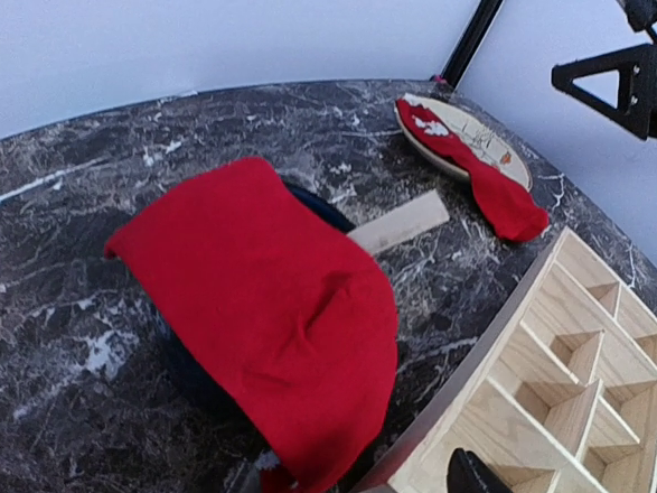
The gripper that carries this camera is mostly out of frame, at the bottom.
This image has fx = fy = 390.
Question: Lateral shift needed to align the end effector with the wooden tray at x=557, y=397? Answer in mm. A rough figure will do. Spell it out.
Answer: One hundred forty-nine millimetres right.

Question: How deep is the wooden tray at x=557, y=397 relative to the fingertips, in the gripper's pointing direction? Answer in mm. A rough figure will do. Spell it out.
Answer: One hundred seventeen millimetres.

